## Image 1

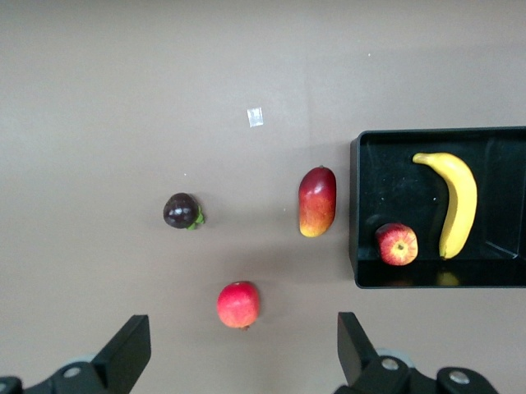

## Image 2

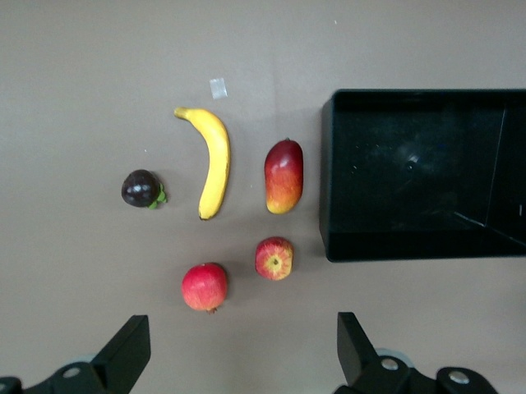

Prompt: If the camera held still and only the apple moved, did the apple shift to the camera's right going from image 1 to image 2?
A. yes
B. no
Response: B.

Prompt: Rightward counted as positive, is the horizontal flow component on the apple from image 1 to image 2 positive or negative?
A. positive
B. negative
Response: B.

